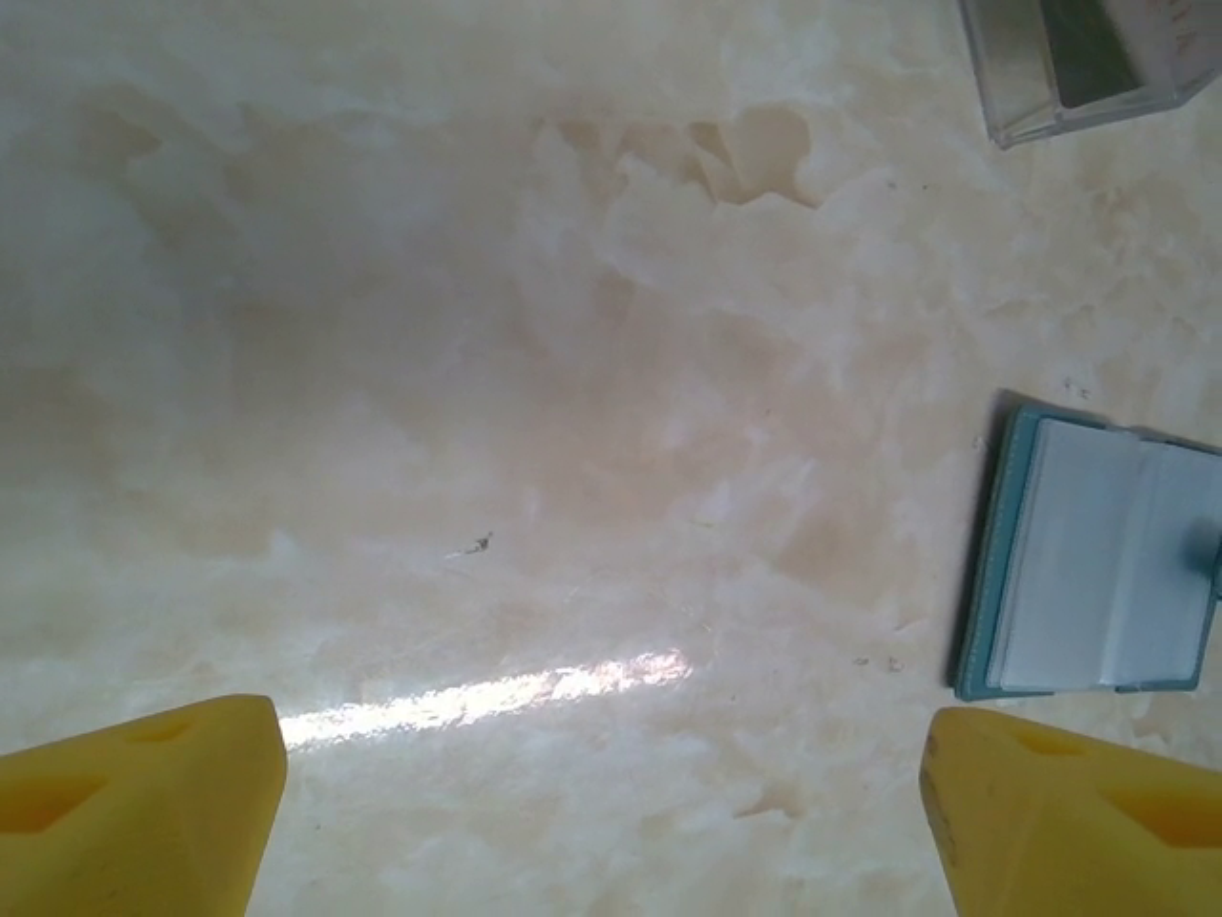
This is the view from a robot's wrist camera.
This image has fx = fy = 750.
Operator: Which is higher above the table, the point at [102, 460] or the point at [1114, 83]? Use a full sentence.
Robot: The one that's higher is the point at [1114, 83].
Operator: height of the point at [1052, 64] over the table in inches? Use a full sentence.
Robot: Relative to the table, the height of the point at [1052, 64] is 1 inch.
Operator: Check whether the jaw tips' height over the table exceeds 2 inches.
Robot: Yep
